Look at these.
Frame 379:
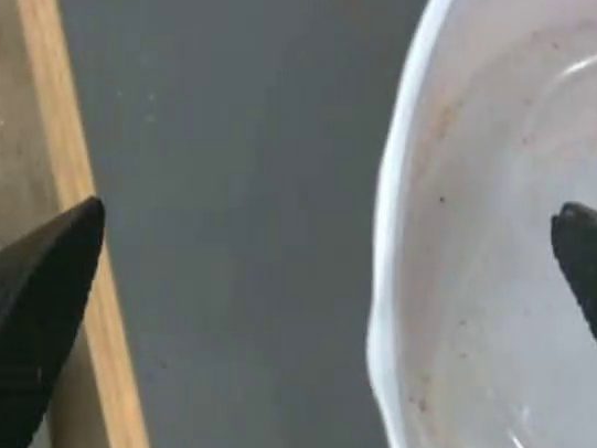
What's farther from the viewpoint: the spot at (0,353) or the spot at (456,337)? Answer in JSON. {"value": "spot at (456,337)"}
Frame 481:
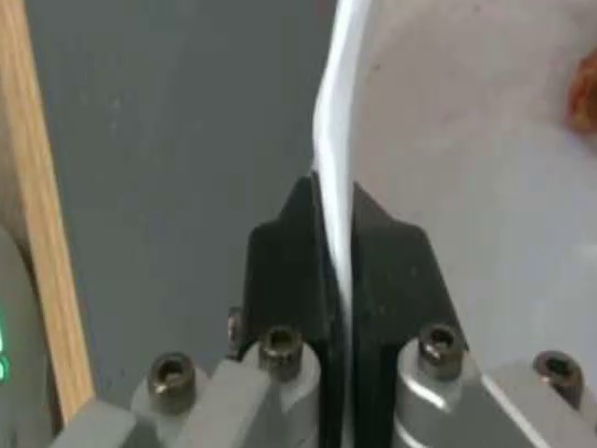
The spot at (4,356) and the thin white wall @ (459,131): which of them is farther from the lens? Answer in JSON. {"value": "spot at (4,356)"}
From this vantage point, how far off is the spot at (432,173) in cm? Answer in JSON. {"value_cm": 19}
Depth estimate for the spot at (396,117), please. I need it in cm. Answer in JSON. {"value_cm": 18}
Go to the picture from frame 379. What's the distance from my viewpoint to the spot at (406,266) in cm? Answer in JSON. {"value_cm": 23}
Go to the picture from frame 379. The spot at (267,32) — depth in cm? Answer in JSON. {"value_cm": 24}
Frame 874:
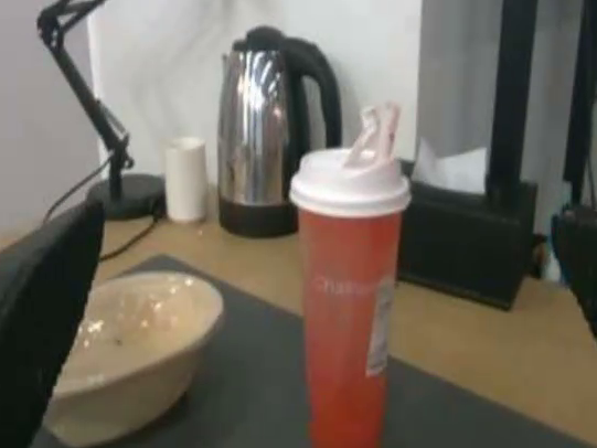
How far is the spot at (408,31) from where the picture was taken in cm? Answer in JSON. {"value_cm": 78}
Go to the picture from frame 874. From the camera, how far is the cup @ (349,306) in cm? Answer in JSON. {"value_cm": 39}
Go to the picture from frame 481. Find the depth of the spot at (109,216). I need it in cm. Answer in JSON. {"value_cm": 23}
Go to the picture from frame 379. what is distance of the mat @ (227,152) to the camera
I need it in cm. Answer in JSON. {"value_cm": 23}
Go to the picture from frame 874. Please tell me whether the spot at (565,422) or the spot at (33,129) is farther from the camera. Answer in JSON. {"value": "spot at (33,129)"}
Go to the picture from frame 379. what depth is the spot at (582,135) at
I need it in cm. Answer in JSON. {"value_cm": 24}
